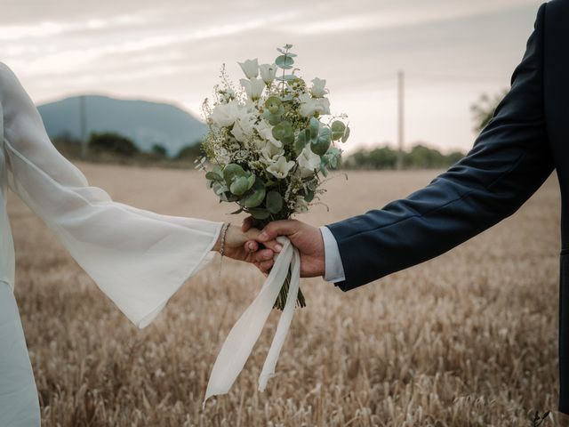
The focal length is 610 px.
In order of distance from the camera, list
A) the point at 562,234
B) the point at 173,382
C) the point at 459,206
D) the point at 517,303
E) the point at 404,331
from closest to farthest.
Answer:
the point at 562,234 → the point at 459,206 → the point at 173,382 → the point at 404,331 → the point at 517,303

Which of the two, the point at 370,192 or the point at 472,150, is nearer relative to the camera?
the point at 472,150

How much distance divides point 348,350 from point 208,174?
2769 mm

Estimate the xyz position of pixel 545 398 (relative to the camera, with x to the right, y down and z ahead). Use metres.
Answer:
(1.75, 1.24, 4.05)

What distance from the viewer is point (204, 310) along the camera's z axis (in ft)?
19.7

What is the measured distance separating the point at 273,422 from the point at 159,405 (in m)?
0.74

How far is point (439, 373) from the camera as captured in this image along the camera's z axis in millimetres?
4312

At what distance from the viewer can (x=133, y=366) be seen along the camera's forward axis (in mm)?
4527

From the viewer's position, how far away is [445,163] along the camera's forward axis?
50625mm

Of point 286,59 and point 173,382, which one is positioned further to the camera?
point 173,382

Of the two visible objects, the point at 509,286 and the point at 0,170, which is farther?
the point at 509,286

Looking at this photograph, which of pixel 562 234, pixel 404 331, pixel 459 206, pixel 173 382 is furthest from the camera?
pixel 404 331

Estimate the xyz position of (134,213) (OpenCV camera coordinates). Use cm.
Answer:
(-71, 0, 285)

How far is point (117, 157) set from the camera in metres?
45.8

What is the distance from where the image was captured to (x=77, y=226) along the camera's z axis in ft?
8.94

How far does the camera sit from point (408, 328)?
5328 mm

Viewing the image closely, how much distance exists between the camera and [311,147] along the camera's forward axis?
8.47 feet

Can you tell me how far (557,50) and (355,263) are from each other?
4.01 ft

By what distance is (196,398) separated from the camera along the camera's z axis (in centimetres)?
415

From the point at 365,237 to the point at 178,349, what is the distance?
8.25 feet

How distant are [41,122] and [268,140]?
990 millimetres

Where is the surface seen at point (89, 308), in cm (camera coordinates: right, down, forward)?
(-217, 105, 672)

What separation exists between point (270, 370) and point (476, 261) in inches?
306
